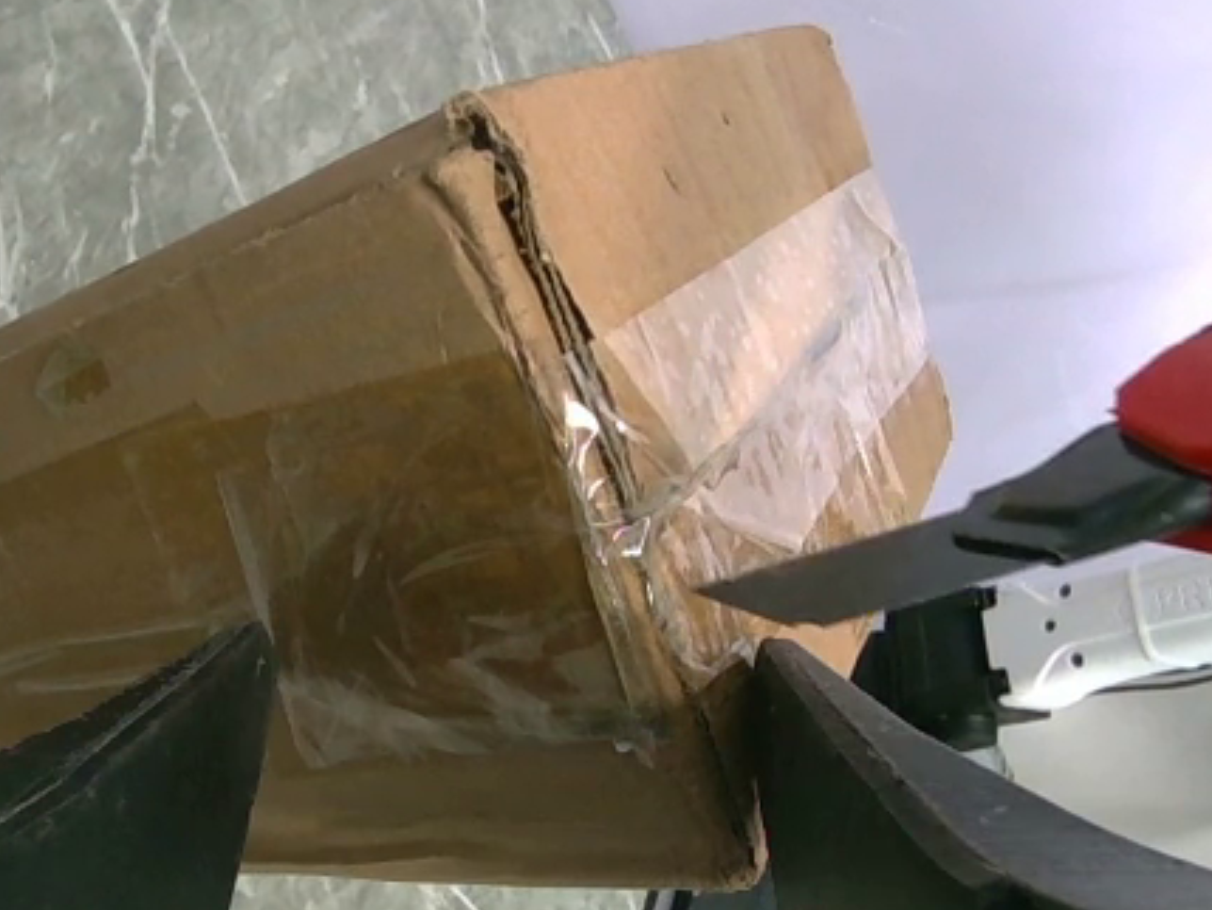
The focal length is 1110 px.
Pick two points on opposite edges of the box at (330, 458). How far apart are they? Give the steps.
True size ≈ 9.3 cm
Endpoints: (214, 227), (542, 882)
Size in pixels = √((542 − 214)² + (882 − 227)²) = 733 px
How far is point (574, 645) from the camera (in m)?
0.128
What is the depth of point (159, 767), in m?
0.109
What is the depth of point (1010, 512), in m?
0.112
